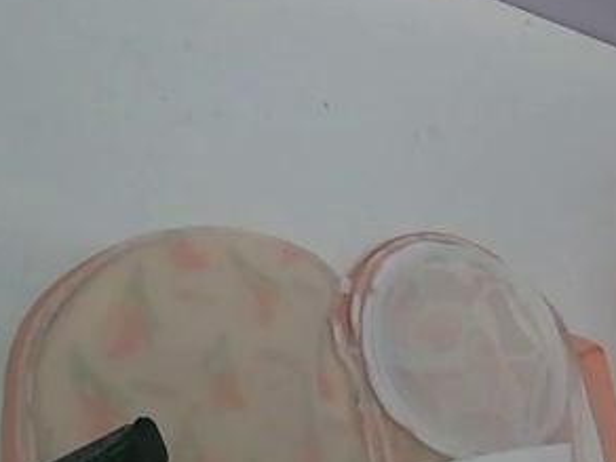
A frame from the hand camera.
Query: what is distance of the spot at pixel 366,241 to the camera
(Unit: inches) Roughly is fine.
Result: around 21 in
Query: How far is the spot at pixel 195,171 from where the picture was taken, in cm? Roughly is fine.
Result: around 49 cm
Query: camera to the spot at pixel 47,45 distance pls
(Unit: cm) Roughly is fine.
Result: around 48 cm
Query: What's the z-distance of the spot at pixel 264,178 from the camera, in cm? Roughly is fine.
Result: around 51 cm
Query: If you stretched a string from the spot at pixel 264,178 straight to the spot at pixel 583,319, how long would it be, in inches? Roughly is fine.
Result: around 10 in
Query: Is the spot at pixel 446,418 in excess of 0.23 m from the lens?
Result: yes
